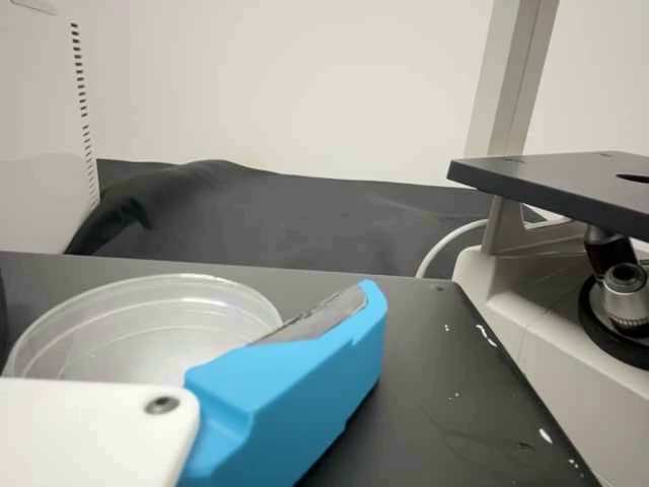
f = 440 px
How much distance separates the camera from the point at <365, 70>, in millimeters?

Around 999 mm.

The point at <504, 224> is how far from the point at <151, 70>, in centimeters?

Around 99.6 cm.

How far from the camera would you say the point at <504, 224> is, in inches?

Around 11.9 in.

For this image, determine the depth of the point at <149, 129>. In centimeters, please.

Around 110.7 cm.

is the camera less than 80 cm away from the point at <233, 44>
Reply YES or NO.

NO.

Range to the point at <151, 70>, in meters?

Around 1.048 m.

